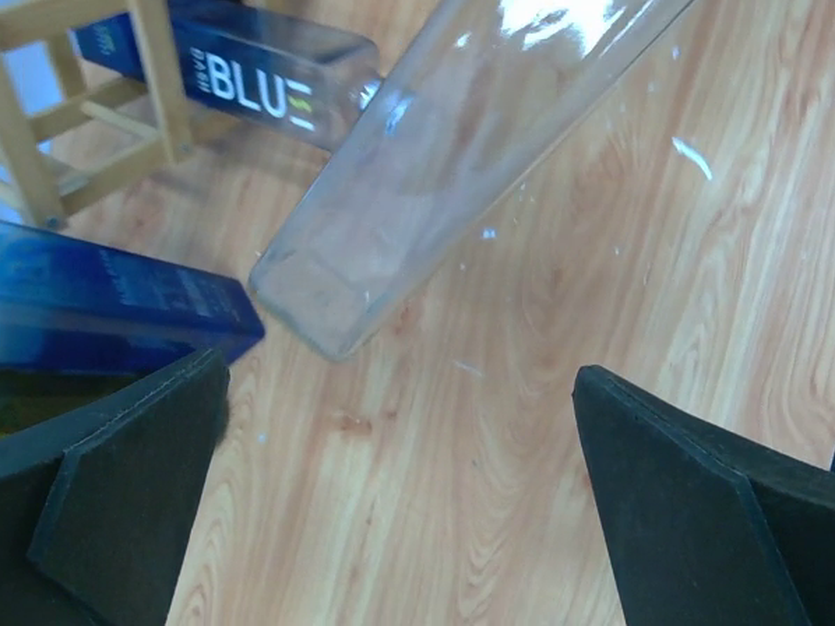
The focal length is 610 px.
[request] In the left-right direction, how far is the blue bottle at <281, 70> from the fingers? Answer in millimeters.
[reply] left: 80 millimetres
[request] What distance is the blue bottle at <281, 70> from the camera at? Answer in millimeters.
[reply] 376 millimetres
